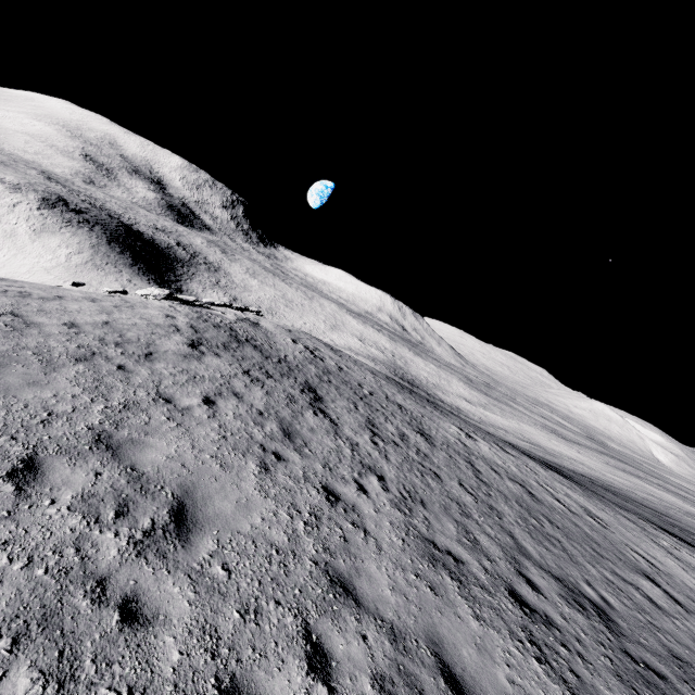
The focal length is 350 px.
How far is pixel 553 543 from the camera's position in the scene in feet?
33.4

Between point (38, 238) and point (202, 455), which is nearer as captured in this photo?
point (202, 455)

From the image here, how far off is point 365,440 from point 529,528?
5514 millimetres

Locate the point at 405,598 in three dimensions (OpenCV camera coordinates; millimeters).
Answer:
(885, 3829, 5293)

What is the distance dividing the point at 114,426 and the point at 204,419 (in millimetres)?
1822

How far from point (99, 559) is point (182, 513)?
46.1 inches

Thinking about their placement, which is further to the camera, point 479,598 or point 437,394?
point 437,394

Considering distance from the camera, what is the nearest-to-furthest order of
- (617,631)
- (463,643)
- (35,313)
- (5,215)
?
(463,643), (617,631), (35,313), (5,215)

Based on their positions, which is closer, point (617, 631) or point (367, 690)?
point (367, 690)

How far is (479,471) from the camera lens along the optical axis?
13.5m

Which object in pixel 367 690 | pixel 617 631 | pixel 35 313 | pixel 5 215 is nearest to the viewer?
pixel 367 690

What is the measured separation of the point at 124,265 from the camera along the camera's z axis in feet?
217

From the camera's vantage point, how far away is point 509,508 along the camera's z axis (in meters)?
11.2

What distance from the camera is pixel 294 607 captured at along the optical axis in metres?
4.27

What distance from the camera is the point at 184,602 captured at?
146 inches

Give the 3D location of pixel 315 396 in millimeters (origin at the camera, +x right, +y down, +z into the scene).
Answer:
(-1164, 1795, 12625)

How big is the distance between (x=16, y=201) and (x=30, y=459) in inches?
3252

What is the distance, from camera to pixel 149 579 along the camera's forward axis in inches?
148

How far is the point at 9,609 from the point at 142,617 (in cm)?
107

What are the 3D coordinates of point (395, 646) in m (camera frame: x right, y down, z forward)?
(0.62, 3.81, 4.43)

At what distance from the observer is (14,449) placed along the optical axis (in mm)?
4523

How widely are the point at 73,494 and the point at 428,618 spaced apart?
515cm

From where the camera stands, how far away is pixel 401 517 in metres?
7.49
